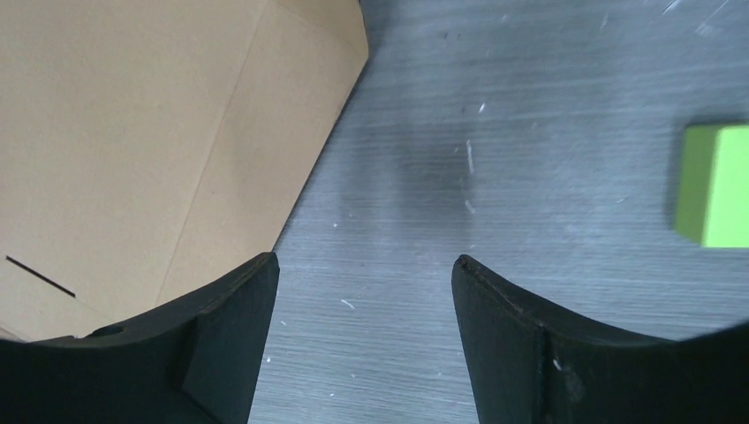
From the end effector fingertips to the small green block it is 0.147 metres.
Measured against the claw, the cardboard at (172, 99) lies left.
Looking down the gripper's axis, the fingertips are behind the cardboard at (172, 99) by 0.122 metres.
